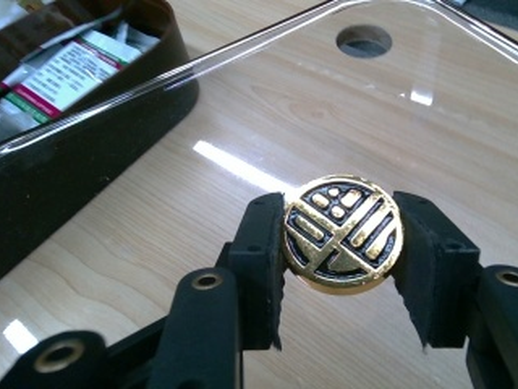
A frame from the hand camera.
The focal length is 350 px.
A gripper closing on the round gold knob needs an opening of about 1 inch.
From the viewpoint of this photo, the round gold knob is 3 inches away.
